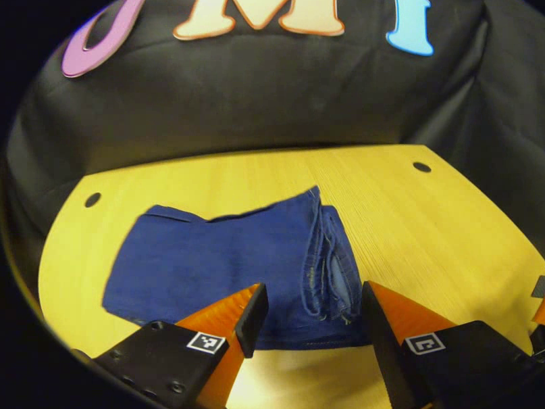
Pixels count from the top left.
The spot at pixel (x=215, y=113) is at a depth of 39.8 centimetres.
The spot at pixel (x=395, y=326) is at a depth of 7.7 centimetres.
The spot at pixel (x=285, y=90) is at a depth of 37.5 centimetres.
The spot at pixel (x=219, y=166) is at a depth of 47.3 centimetres.
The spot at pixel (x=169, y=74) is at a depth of 31.2 centimetres.
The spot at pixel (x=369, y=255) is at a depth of 28.1 centimetres.
